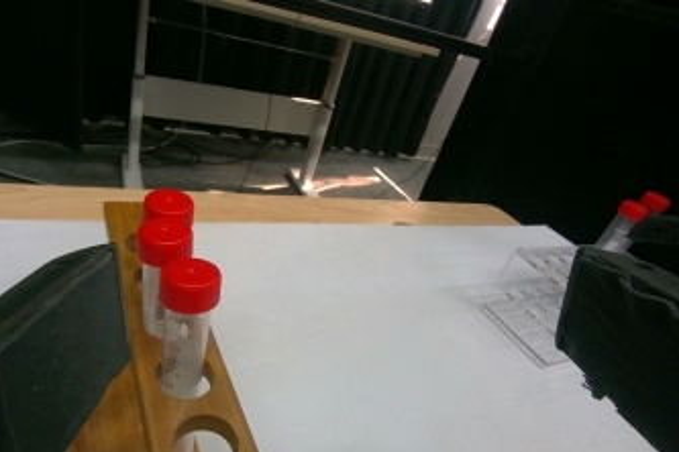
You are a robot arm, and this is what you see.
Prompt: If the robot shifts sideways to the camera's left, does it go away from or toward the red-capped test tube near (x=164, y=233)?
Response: toward

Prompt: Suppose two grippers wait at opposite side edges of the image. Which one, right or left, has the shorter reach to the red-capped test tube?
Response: left

